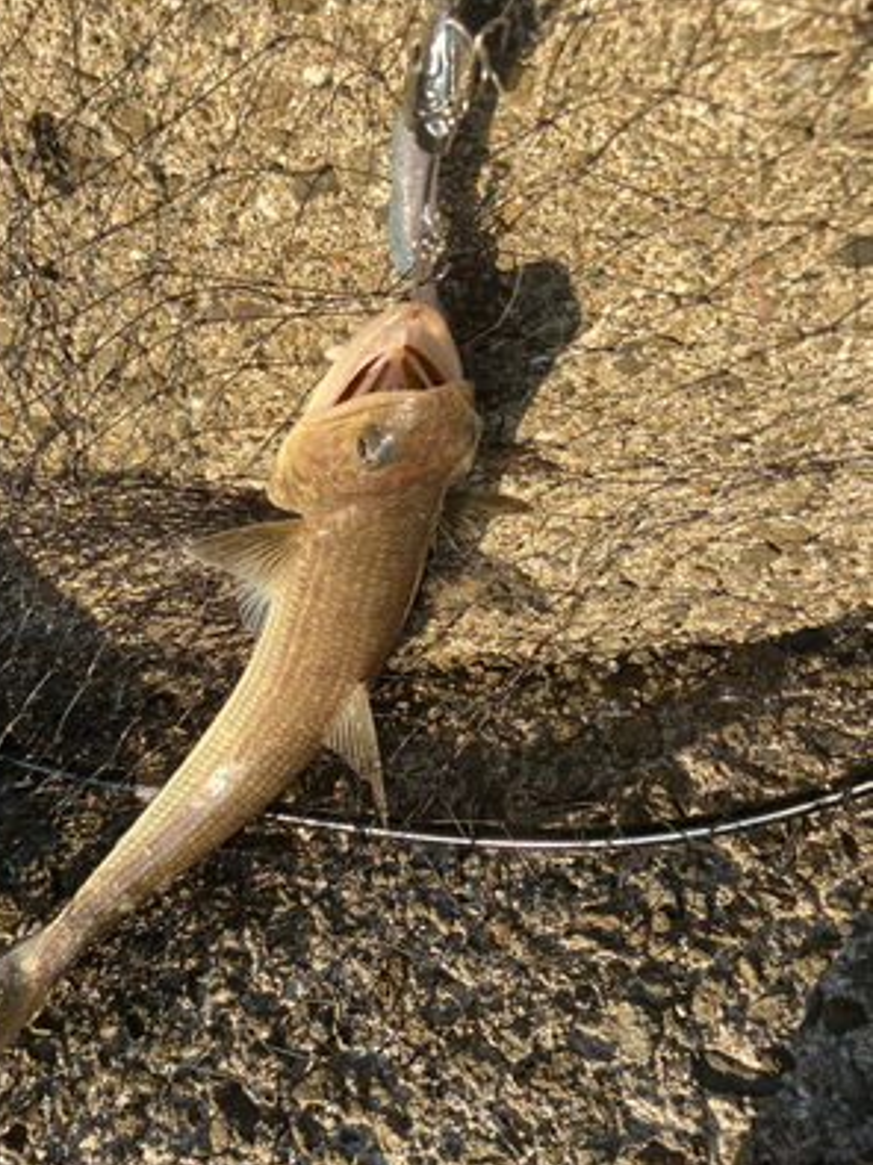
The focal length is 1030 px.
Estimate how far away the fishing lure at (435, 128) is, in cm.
37.4
